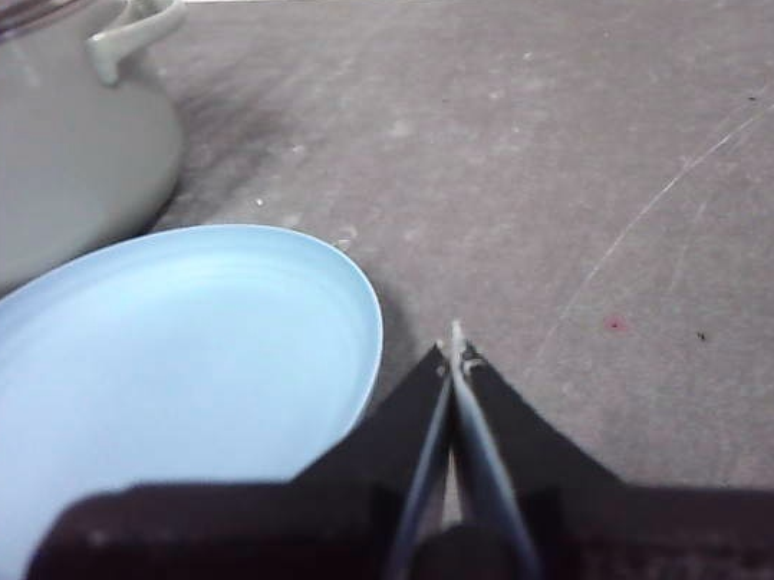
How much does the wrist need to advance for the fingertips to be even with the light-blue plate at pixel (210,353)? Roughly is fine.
14 cm
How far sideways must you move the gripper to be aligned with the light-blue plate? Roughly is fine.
left 11 cm
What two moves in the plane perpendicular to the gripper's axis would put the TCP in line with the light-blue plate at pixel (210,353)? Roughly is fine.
left 11 cm, down 9 cm
